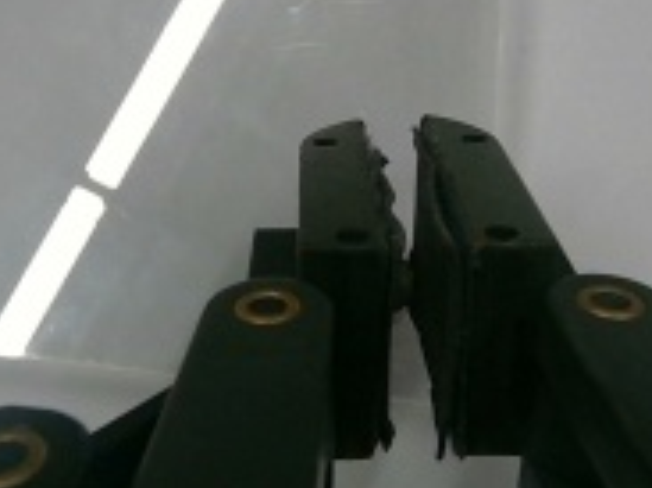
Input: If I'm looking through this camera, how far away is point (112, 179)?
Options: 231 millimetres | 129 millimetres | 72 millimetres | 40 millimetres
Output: 129 millimetres
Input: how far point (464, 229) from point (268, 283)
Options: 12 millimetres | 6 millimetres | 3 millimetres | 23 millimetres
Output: 23 millimetres
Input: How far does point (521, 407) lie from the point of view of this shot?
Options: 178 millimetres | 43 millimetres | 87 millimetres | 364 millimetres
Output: 87 millimetres
